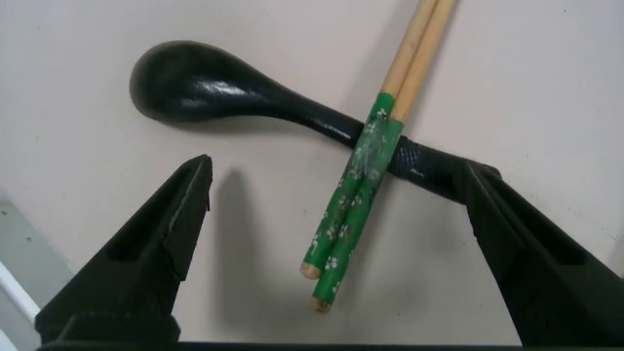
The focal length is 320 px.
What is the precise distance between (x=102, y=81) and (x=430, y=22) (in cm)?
18.2

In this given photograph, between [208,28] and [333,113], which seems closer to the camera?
[333,113]

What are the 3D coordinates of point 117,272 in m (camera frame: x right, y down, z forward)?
(-0.042, 0.022, 0.070)

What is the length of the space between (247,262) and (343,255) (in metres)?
0.05

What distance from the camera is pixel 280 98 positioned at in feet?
0.47

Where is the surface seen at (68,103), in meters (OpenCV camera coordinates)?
(-0.136, -0.039, 0.180)

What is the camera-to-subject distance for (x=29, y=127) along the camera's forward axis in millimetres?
174

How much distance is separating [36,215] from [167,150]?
0.07m

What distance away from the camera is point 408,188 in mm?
154

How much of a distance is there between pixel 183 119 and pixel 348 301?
114 millimetres

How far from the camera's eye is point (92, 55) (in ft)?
0.62

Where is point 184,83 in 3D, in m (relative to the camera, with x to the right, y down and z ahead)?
(-0.056, -0.040, 0.143)

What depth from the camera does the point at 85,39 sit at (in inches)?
7.63

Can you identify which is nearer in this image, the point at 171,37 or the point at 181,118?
the point at 181,118

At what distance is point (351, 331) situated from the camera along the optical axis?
0.14 m

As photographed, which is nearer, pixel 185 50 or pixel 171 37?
pixel 185 50

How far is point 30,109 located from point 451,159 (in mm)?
224

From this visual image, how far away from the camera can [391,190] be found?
155 millimetres

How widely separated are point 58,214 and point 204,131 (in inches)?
3.27

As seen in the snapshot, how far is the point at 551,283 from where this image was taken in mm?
72

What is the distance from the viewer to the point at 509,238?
3.38 inches
